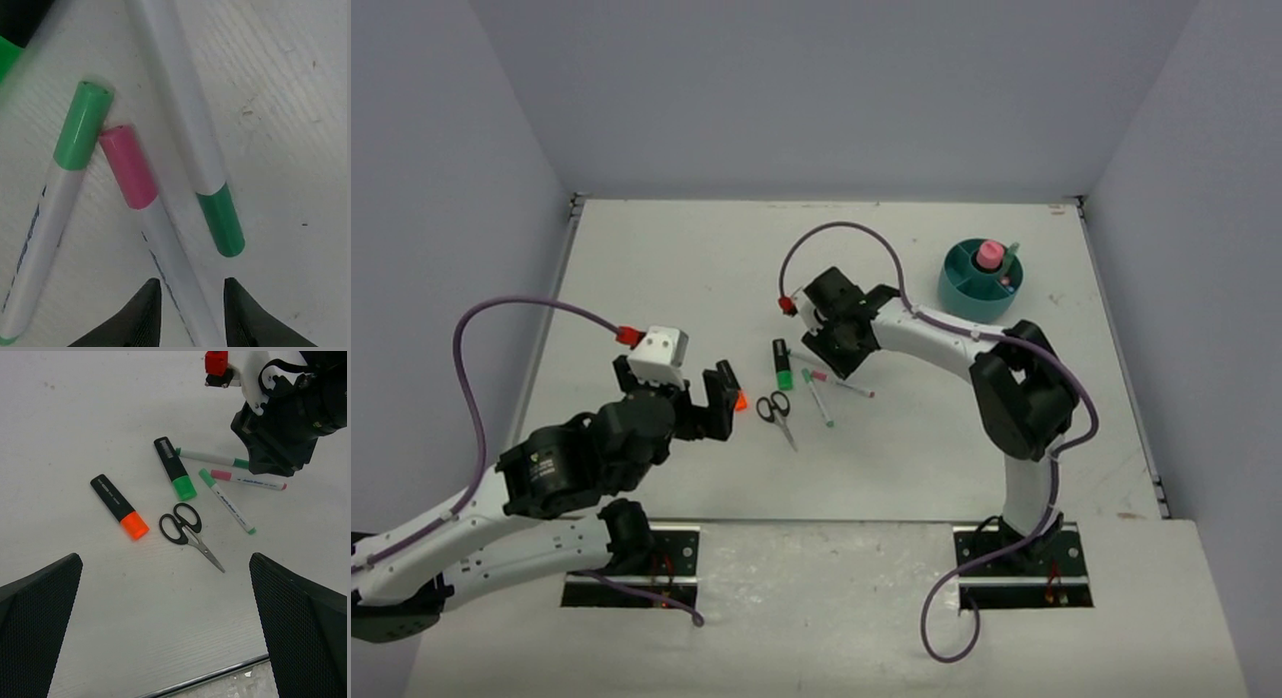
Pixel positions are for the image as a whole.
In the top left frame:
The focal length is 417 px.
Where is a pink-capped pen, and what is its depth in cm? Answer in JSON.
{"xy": [151, 229], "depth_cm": 17.2}
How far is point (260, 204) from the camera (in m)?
0.171
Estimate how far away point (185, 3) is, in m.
0.136
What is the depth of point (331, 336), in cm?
20.7
